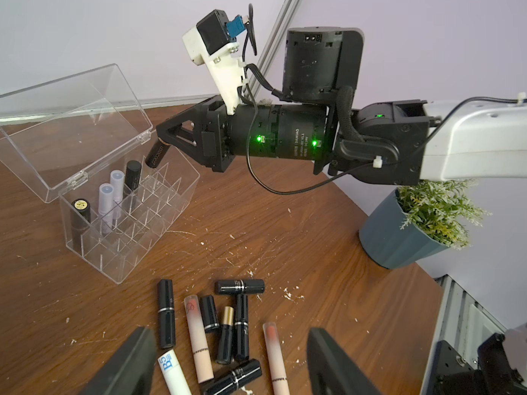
Given the white tube located at (168, 361), is the frosted pink tube located at (278, 377) left or right of it in the image?

right

Does the gripper overshoot the white tube located at (168, 361) with its fingertips when it advances 7 centimeters in its pointing direction? (yes/no)

no

